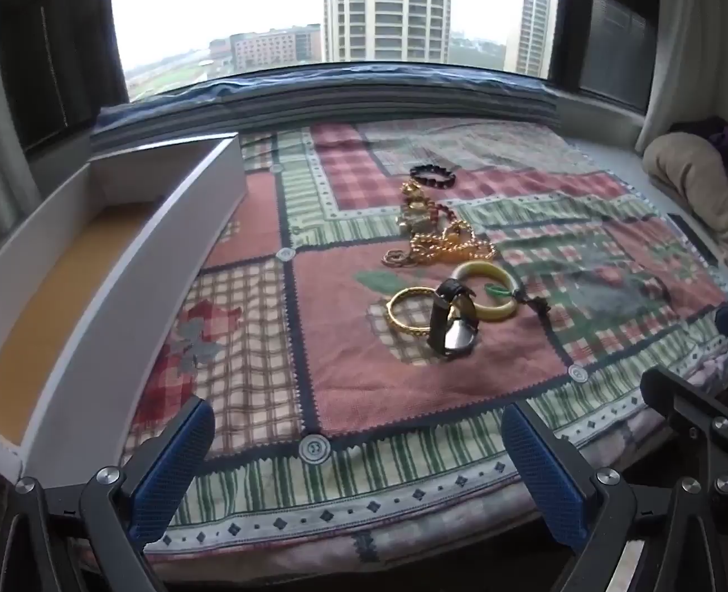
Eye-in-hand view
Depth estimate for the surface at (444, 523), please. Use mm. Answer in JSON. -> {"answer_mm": 203}
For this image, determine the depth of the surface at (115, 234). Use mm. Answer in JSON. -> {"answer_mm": 440}
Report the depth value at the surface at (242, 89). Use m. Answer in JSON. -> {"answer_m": 0.625}
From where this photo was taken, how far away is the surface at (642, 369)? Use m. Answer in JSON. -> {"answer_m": 0.278}
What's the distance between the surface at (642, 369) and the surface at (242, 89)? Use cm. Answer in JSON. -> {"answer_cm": 85.0}
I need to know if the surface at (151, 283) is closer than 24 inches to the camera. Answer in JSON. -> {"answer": true}
